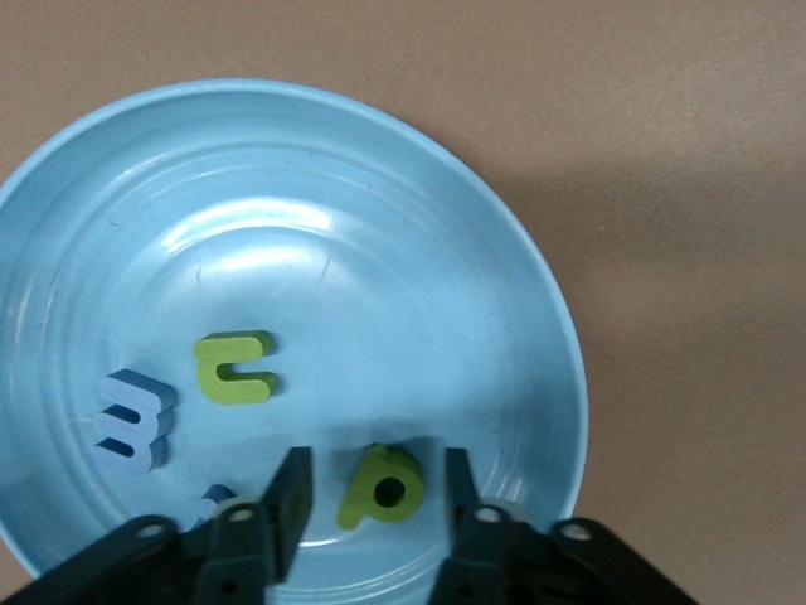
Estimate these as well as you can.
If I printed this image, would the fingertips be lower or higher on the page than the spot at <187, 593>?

higher

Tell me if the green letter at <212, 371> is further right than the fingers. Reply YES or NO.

NO

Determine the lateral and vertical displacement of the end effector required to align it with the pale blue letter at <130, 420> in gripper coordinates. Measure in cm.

left 8.6 cm / up 2.3 cm

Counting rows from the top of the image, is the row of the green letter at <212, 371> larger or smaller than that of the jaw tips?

smaller

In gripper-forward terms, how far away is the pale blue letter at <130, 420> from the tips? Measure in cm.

0.6 cm

